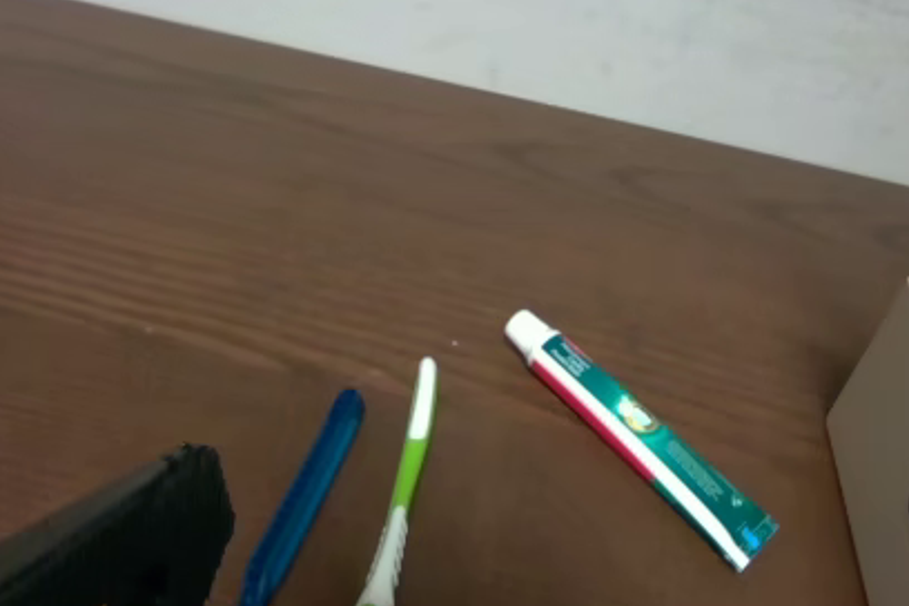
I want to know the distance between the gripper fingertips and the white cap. 0.249 m
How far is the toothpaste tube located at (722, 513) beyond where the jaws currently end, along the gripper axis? 0.136 m
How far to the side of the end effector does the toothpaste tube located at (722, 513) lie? Right by 0.067 m
